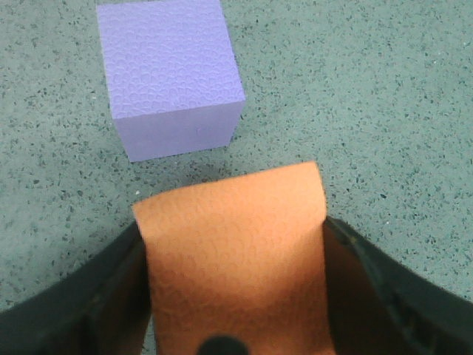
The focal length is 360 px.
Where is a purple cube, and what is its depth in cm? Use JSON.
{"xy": [171, 74], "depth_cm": 16.6}
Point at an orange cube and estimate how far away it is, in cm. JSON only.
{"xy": [234, 251], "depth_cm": 10.6}
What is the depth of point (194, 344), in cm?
10.3
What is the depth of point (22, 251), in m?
0.19
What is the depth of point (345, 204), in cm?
22.2
